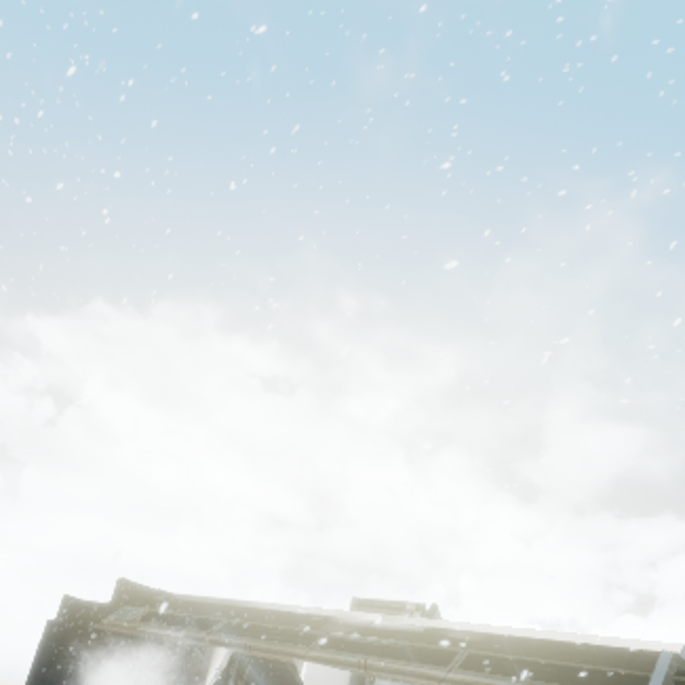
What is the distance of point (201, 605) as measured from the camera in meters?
20.1

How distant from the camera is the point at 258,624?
1631 centimetres

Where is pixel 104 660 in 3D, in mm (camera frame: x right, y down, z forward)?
(-6790, 9189, 17454)

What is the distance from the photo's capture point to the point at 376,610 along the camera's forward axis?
19.8 meters

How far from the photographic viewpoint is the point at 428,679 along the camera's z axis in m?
12.1

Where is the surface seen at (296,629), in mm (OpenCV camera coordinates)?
(-1155, 7216, 15531)

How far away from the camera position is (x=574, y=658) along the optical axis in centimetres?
1275

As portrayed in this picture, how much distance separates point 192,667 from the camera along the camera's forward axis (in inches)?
617

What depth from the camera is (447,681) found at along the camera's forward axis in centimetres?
1193

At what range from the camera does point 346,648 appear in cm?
1931

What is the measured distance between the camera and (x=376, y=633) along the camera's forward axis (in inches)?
614
